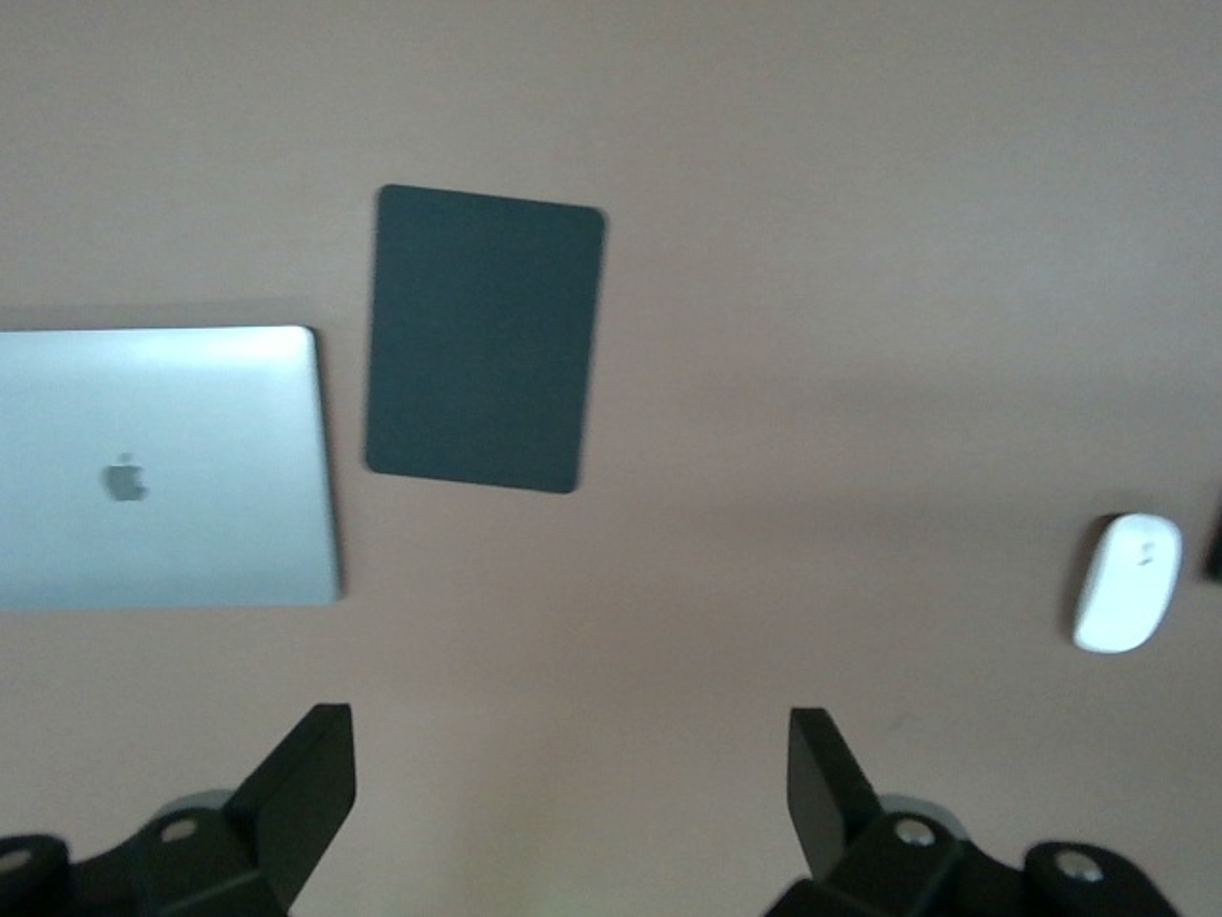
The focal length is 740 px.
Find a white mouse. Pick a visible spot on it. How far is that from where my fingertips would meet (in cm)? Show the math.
Where the fingertips would meet: at (570, 746), depth ≈ 16.4 cm
White mouse: at (1135, 568), depth ≈ 55.9 cm
Forward = object depth − fingertip depth = 55.9 − 16.4 = 39.5 cm
Right of the fingertips ≈ 40.5 cm
Down from the fingertips ≈ 1.5 cm
Distance = √(forward² + right² + down²) = √(39.5² + 40.5² + 1.5²) = 56.6 cm
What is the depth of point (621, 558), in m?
0.576
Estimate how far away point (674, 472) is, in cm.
56.3
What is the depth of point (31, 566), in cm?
56.5
